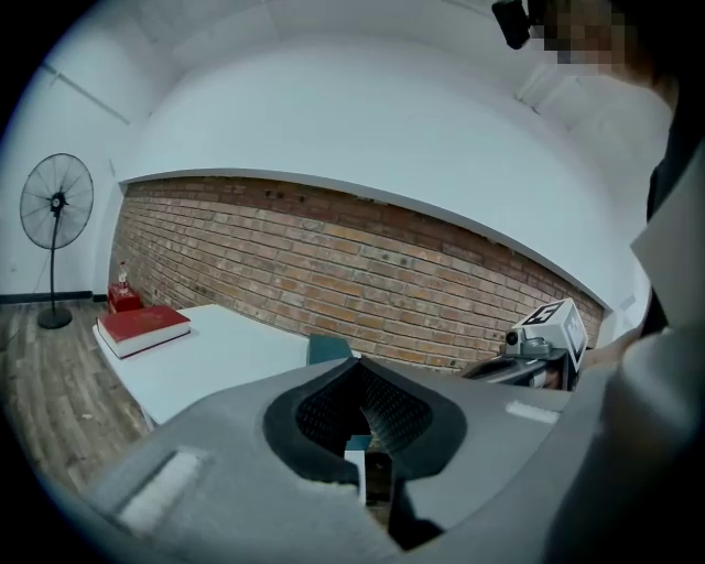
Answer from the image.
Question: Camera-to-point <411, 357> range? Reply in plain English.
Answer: Somewhere near 0.713m.

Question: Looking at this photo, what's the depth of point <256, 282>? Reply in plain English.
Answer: About 0.731m from the camera.

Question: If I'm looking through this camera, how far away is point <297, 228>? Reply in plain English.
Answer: The camera is 0.728m from point <297, 228>.

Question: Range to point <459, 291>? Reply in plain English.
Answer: Maybe 0.710m.

